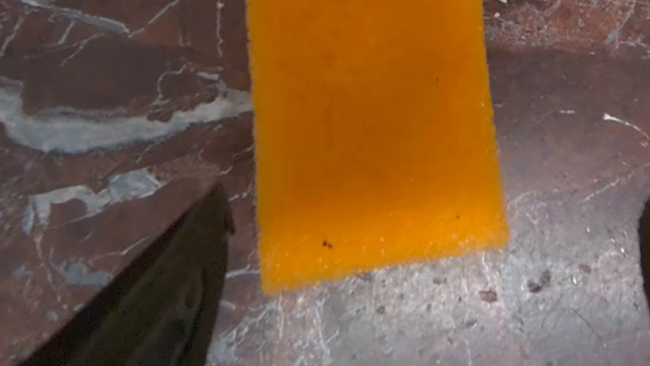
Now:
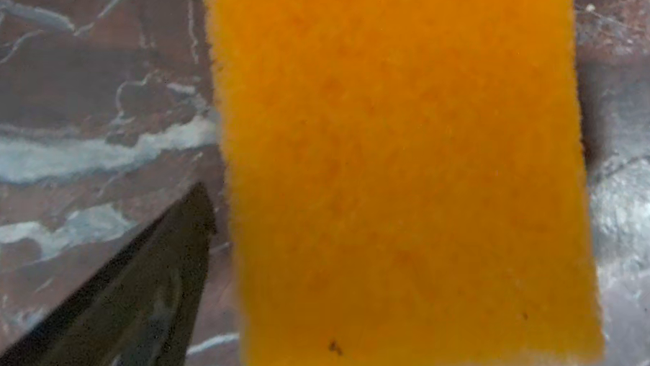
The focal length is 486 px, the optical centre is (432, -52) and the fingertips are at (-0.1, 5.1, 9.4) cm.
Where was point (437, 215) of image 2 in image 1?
[397, 145]
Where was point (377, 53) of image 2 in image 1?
[359, 35]
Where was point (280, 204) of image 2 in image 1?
[290, 141]
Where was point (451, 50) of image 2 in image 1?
[407, 32]
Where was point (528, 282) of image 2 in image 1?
[457, 190]
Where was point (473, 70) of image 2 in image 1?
[420, 45]
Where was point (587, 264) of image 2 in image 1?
[496, 175]
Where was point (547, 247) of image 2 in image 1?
[470, 165]
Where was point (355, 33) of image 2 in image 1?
[344, 22]
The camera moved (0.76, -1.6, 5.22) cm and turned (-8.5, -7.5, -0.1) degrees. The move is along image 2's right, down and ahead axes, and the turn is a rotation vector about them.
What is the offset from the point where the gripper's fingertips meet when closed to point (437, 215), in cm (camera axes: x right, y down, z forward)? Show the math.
Same point in image 1: (397, 145)
Lens distortion: small
With the camera's turn undone = (397, 145) rotated by (8.5, 7.5, 0.1) degrees = (461, 65)
Parallax in y = 65 - 215 = -150 px
Pixels from centre = 65 - (-52) = 117 px
Depth = (focal length · move down - pixels from centre · move ahead) / parallax = (486 · (-1.6) - 117 · 5.22) / (-150) = (-777.6 - 610.74) / (-150) = -1388.34 / (-150) = 9.3 cm
Right of the camera ≈ 0.1 cm
Down from the camera ≈ 4.8 cm
From the fingertips = (right, down, depth) - fingertips = (0.1, 4.8, 9.3) - (-0.1, 5.1, 9.4) = (0.2, -0.3, -0.1) cm
Would closing now pinch that exact spot? yes
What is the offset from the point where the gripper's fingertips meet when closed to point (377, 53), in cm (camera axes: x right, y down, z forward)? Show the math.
Same point in image 1: (359, 35)
Lens distortion: small
With the camera's turn undone = (359, 35) rotated by (8.5, 7.5, 0.1) degrees = (424, -39)
Parallax in y = -39 - 53 = -92 px
Pixels from centre = -39 - (-52) = 13 px
Depth = (focal length · move down - pixels from centre · move ahead) / parallax = (486 · (-1.6) - 13 · 5.22) / (-92) = (-777.6 - 67.86) / (-92) = -845.46 / (-92) = 9.2 cm
Right of the camera = (x - centre x) · depth / focal length = (377 - 432) · 9.2 / 486 = -1.0 cm
Down from the camera = (y - centre y) · depth / focal length = (53 - (-52)) · 9.2 / 486 = 2.0 cm
From the fingertips = (right, down, depth) - fingertips = (-1.0, 2.0, 9.2) - (-0.1, 5.1, 9.4) = (-0.9, -3.1, -0.2) cm
Would closing now pinch that exact spot? no
